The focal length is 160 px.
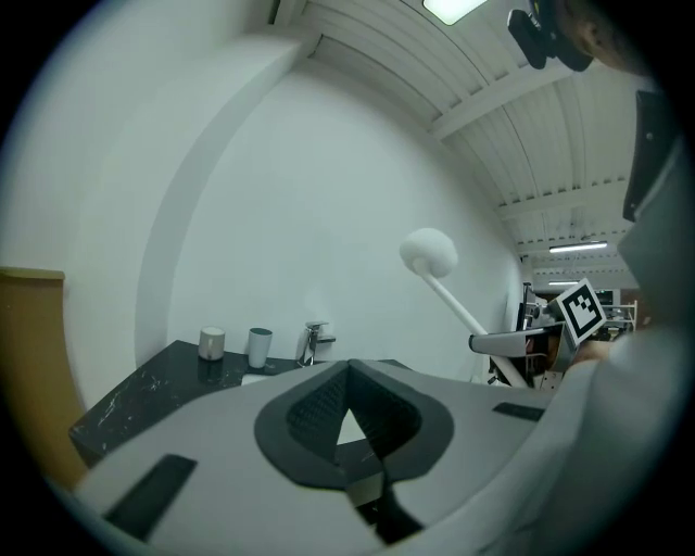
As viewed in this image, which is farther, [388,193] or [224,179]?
[388,193]

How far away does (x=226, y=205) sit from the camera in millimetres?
560

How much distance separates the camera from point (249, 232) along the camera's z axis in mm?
612

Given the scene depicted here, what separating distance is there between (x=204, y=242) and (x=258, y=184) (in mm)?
344

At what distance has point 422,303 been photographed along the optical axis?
104.5cm

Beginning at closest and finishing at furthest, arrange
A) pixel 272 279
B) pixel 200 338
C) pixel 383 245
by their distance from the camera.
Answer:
pixel 200 338 → pixel 272 279 → pixel 383 245

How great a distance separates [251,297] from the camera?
0.618 m

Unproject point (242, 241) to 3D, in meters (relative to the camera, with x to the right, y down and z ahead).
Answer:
(-0.441, -0.152, 0.600)

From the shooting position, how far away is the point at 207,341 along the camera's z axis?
44.9cm

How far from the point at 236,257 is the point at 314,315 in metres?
0.420

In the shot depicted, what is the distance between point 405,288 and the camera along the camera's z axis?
97.7cm

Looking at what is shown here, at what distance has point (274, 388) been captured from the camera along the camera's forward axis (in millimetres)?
65

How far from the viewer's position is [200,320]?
51.5cm

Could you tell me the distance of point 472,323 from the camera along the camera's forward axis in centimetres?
21.8

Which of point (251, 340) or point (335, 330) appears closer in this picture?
point (251, 340)

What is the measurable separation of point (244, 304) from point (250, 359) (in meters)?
0.223

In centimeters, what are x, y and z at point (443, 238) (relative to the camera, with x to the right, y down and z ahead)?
(18.4, -7.8, 28.9)

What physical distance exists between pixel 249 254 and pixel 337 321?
502 millimetres

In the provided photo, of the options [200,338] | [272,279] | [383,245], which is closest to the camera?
[200,338]

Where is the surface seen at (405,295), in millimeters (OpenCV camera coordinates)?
(348, 110, 976)

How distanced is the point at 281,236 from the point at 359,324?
57.4 cm

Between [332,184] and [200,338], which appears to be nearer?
[200,338]

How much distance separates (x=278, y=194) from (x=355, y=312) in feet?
2.221
